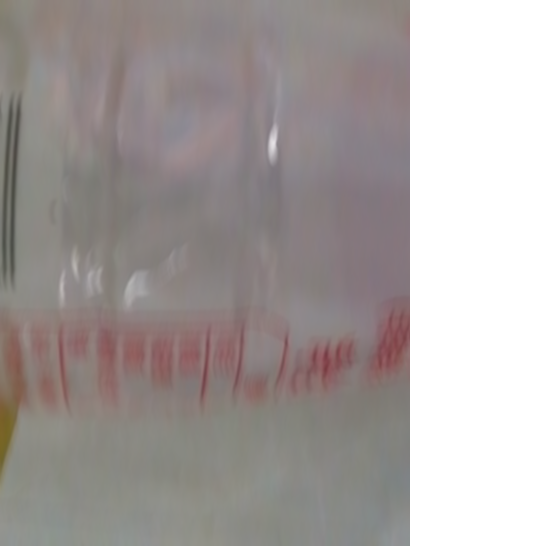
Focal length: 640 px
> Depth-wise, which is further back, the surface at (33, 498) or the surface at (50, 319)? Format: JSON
{"estimate": "surface at (33, 498)"}
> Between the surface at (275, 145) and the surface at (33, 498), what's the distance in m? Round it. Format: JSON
{"estimate_m": 0.09}
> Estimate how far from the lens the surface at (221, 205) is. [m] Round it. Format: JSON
{"estimate_m": 0.07}
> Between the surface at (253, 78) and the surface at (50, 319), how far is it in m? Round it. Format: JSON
{"estimate_m": 0.03}
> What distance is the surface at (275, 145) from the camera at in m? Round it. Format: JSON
{"estimate_m": 0.07}
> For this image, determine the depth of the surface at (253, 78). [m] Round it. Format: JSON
{"estimate_m": 0.07}
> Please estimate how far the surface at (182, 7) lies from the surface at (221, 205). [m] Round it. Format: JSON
{"estimate_m": 0.02}
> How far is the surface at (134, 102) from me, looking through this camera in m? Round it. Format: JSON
{"estimate_m": 0.06}
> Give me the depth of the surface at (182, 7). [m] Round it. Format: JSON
{"estimate_m": 0.07}
